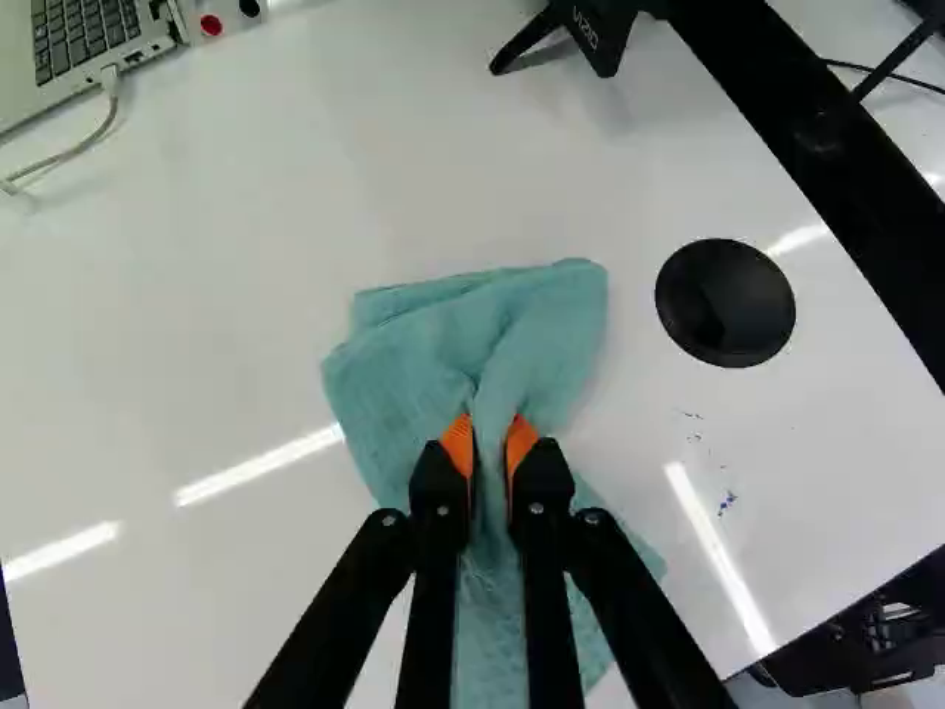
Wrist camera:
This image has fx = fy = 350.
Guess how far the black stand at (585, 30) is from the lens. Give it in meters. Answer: 0.213 m
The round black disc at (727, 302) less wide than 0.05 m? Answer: No
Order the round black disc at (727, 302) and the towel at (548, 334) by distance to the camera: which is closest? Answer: The towel
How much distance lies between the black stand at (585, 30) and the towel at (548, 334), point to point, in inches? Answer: 7.6 in
